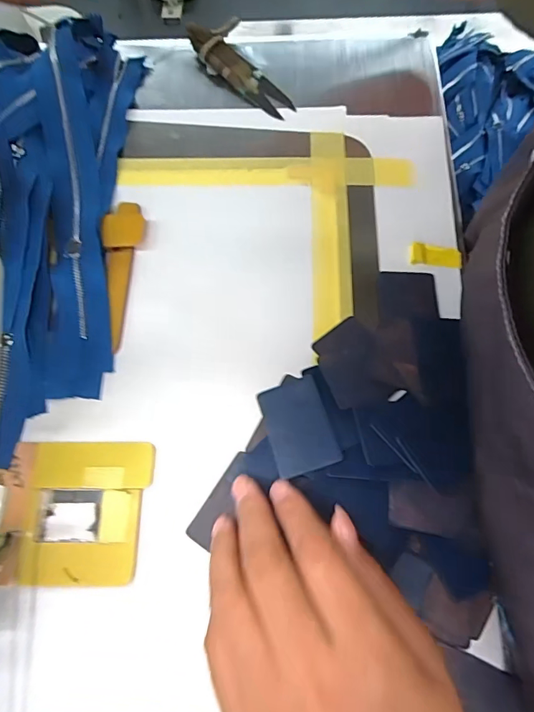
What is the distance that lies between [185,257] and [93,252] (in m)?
0.058

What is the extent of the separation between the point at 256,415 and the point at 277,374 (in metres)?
0.027

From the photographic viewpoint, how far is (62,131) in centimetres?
31.1

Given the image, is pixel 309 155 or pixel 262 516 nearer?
pixel 262 516

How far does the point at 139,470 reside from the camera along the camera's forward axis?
0.238m

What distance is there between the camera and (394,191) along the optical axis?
308 millimetres

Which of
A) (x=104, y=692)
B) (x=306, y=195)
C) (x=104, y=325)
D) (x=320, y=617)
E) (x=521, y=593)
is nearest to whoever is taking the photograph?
(x=320, y=617)

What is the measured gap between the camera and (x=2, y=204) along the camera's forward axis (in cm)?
26.9

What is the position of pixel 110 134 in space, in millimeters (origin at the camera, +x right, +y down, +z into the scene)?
(-117, -166, 327)

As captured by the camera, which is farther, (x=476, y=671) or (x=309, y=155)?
(x=309, y=155)

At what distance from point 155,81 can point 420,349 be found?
0.301 meters

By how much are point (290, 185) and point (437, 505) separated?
0.225 metres

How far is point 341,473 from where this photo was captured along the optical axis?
0.229 meters

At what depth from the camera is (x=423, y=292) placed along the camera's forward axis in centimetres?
27.6

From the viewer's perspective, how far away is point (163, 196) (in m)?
0.310

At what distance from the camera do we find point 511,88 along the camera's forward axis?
0.629 meters

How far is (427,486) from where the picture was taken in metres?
0.225

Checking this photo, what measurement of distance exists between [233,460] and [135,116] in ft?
0.896

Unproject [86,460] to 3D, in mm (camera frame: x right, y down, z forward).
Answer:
(-99, 58, 240)

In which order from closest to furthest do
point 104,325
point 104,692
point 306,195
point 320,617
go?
point 320,617
point 104,692
point 104,325
point 306,195

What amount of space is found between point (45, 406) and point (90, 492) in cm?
6.2

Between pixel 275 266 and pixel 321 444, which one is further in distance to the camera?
pixel 275 266

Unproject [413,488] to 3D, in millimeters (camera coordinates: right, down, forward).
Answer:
(74, 68, 225)
